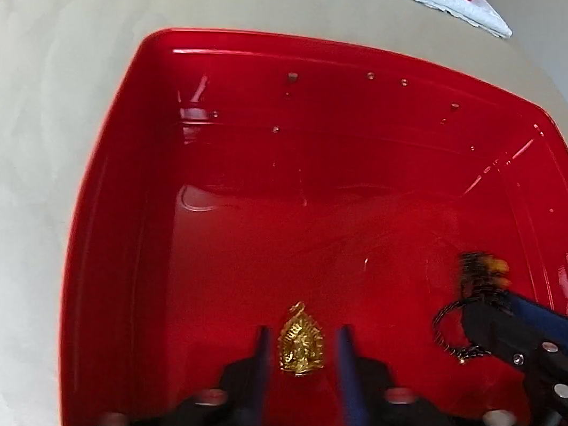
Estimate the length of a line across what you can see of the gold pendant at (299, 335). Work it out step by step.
True size ≈ 3.4 cm
Opposite edges: (297, 302), (303, 375)
Size in pixels = sqrt((303 - 297)^2 + (375 - 302)^2) = 73 px
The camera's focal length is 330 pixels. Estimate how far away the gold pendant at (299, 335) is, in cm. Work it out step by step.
Distance = focal length * true size / size in pixels = 330 * 3.4 / 73 = 15.4 cm
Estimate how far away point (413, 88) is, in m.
0.161
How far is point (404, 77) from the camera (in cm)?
15.4
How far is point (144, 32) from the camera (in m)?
0.200
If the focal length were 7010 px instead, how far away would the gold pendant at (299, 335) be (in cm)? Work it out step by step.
Distance = focal length * true size / size in pixels = 7010 * 3.4 / 73 = 326.5 cm
